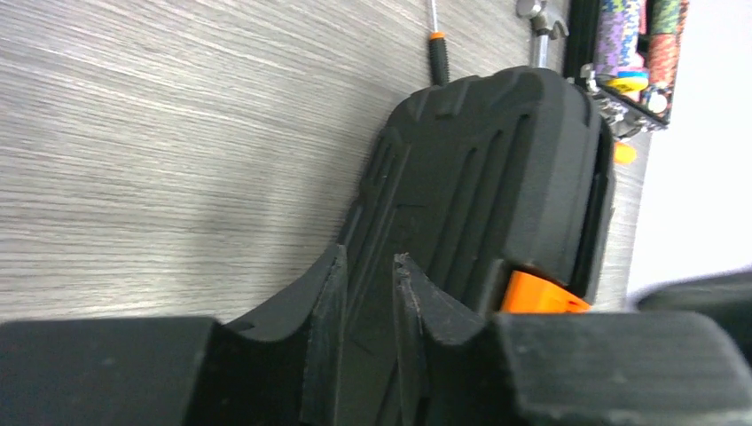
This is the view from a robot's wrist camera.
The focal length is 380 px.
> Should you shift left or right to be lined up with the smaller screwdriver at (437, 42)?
Right
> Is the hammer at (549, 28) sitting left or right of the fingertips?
Right
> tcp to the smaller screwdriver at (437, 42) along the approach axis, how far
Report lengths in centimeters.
About 20.7 centimetres
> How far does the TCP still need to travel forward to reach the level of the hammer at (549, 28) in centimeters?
About 30.3 centimetres
